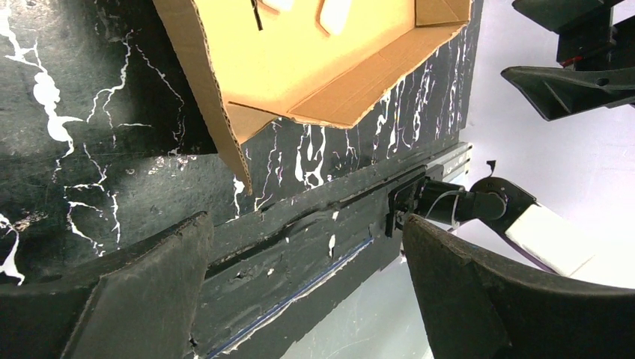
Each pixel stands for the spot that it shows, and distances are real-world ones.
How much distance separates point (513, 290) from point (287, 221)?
0.226 m

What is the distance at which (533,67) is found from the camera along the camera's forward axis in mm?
315

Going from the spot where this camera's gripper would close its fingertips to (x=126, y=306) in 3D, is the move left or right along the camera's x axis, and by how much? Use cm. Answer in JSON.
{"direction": "left", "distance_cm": 4.4}

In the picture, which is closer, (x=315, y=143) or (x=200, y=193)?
(x=200, y=193)

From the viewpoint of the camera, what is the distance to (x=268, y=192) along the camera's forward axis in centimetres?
25.1

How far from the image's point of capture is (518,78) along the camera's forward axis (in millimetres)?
321

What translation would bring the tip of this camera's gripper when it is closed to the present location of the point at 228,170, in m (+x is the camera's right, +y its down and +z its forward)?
(-0.053, -0.026, 0.068)

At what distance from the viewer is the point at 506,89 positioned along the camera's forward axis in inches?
24.89

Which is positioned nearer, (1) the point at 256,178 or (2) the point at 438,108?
(1) the point at 256,178

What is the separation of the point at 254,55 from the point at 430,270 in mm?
170

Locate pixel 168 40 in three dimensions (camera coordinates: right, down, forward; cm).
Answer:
(-7.5, -7.5, 16.9)

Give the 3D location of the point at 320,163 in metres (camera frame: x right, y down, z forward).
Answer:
(0.008, -0.018, 0.297)

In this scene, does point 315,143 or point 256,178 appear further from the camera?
point 315,143

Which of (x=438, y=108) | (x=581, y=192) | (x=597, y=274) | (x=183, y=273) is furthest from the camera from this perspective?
(x=581, y=192)

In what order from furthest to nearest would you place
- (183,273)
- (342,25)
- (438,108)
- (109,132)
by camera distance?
(438,108) > (342,25) > (109,132) > (183,273)

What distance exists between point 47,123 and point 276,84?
0.138 metres

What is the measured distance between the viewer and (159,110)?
172mm

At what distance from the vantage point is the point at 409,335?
64.5 cm

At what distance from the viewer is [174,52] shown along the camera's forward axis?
0.172m

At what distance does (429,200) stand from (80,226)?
1.407 ft

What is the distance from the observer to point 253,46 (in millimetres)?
209

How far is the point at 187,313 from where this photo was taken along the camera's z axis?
0.122 metres

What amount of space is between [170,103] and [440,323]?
0.165m

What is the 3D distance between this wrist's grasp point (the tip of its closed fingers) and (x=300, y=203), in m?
0.144

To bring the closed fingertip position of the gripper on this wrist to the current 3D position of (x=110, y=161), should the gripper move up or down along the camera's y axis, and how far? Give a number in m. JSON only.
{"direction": "up", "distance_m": 0.028}

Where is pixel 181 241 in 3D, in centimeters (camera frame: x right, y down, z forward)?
(-4.6, 2.1, 11.5)

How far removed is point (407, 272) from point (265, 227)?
1.234 feet
